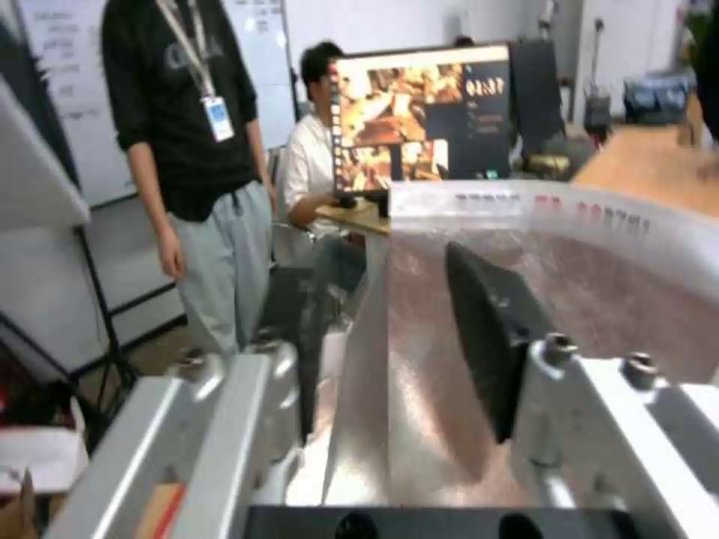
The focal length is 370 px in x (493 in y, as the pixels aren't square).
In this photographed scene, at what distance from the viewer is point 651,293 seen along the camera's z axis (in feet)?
0.72

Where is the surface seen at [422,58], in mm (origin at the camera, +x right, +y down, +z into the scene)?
(221, -557, 1283)

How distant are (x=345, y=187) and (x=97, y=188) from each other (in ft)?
5.58

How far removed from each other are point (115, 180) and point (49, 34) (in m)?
0.61

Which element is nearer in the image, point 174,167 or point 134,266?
point 174,167

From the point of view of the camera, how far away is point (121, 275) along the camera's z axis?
2412 millimetres

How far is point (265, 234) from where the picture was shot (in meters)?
1.69

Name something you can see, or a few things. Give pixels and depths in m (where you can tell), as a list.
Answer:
- whiteboard (267, 68): 2.858 m
- takeout bag (599, 299)

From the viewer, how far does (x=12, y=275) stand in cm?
203.8

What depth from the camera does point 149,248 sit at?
8.186 ft

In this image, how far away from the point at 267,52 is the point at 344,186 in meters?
1.91

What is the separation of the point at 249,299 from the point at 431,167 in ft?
2.99

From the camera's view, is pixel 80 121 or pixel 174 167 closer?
pixel 174 167

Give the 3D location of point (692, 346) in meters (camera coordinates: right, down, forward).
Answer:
(0.180, 0.032, 0.196)

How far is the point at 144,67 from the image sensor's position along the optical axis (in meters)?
1.27

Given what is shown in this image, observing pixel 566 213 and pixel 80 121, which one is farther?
pixel 80 121

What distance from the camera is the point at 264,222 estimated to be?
5.465 feet

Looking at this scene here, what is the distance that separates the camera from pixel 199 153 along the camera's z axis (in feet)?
4.61
